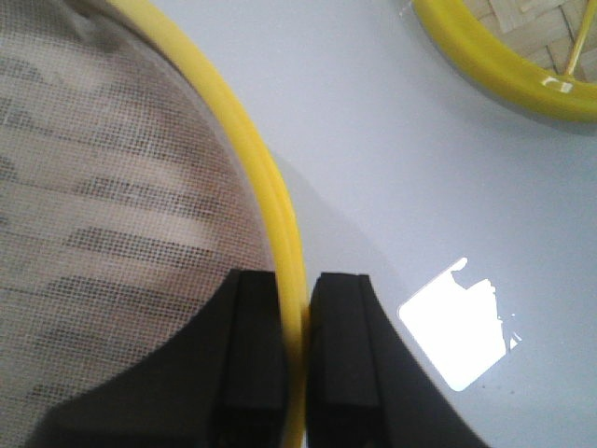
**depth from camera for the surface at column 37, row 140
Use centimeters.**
15.9

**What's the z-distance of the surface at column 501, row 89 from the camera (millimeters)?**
246

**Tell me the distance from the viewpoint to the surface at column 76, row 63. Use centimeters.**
15.7

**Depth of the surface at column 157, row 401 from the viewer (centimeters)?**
6.6

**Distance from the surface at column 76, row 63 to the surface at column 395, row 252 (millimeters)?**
170

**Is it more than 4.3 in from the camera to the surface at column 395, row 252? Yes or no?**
Yes.

